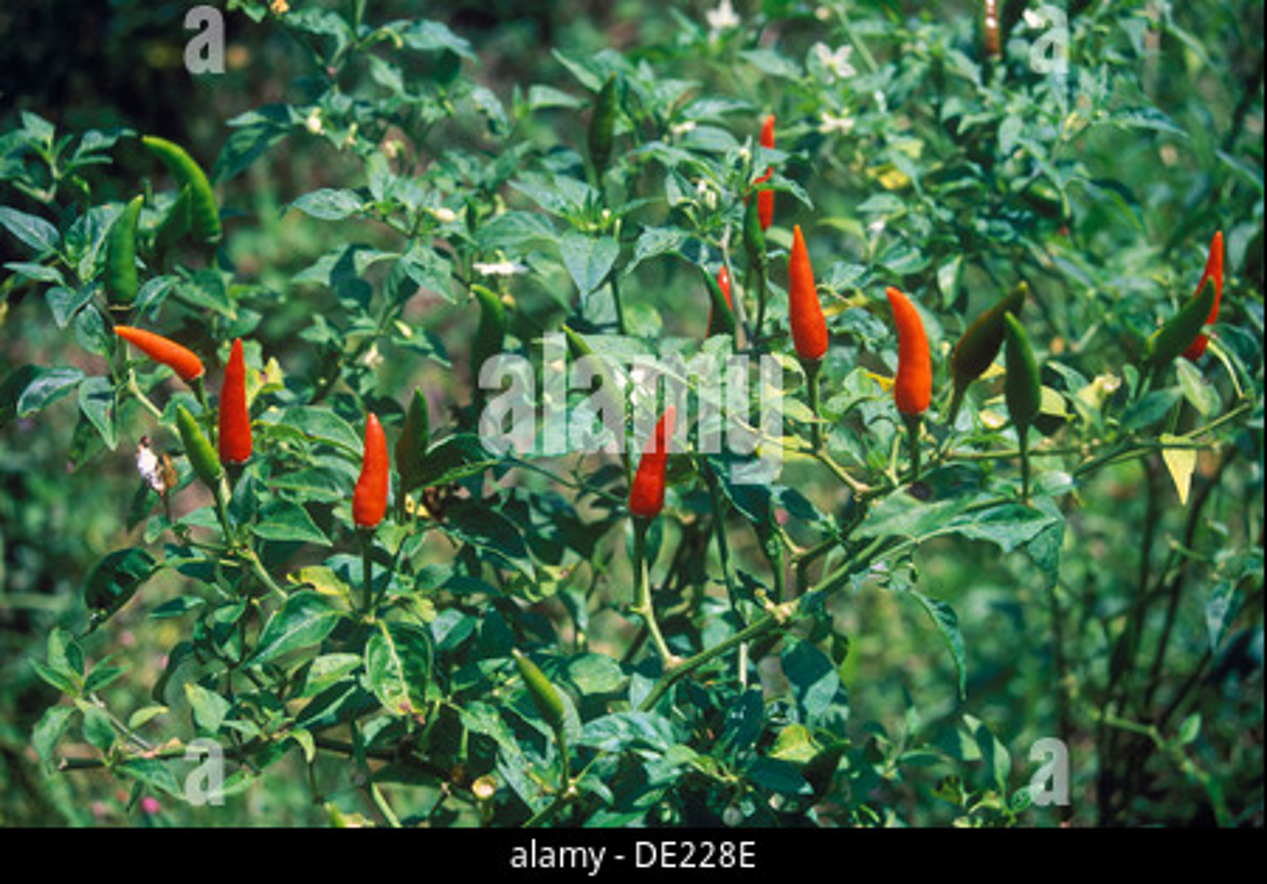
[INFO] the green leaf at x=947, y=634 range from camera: 466 mm
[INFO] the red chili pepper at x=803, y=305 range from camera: 465 mm
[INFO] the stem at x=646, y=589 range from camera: 505 mm
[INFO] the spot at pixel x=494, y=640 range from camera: 506 mm
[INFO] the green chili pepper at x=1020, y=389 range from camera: 441 mm
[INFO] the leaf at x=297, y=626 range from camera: 470 mm
